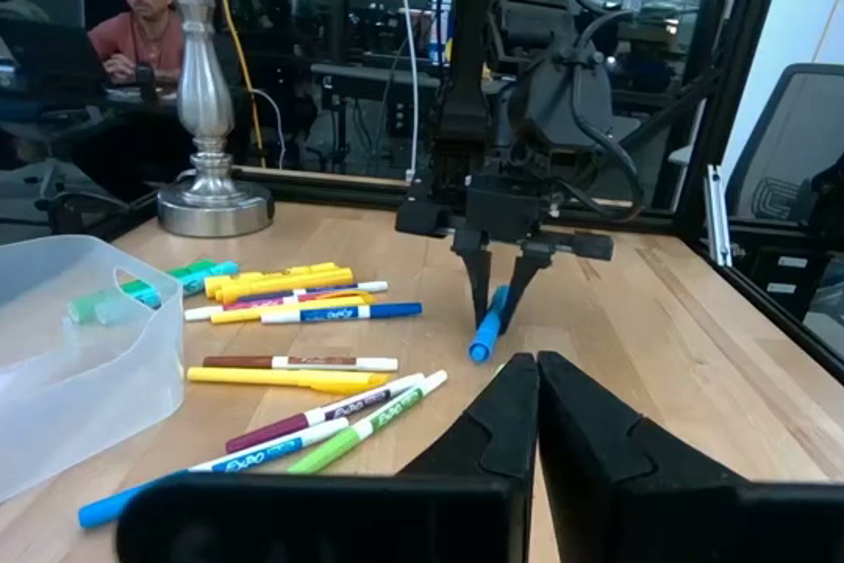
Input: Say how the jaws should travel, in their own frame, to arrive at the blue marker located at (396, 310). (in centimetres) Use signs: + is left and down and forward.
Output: [8.6, 12.3, 33.1]
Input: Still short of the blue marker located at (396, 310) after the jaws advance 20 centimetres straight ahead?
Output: yes
